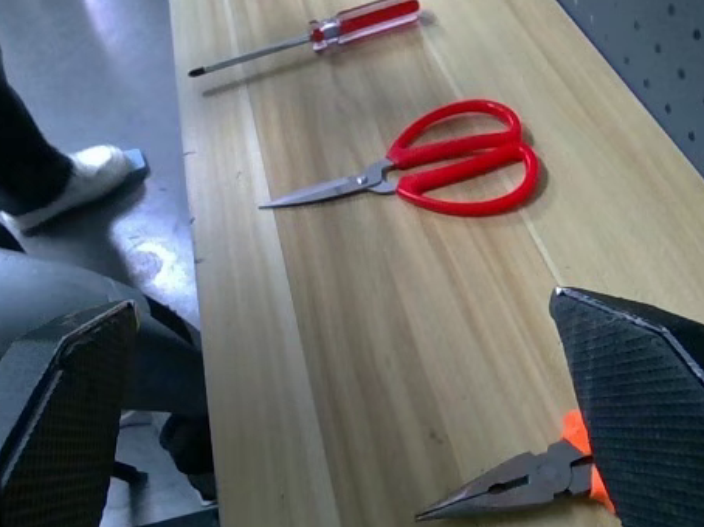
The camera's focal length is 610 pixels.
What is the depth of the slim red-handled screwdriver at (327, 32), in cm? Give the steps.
Physical size ≈ 18.2 cm
Endpoints: (189, 75), (418, 4)
Size in the image = sqrt((418 - 189)^2 + (75 - 4)^2) = 240 px
Distance from the camera = focal length * physical size / size in the image = 610 * 18.2 / 240 = 46.3 cm
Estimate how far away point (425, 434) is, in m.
0.286
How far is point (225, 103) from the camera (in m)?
0.460
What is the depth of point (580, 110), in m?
0.383
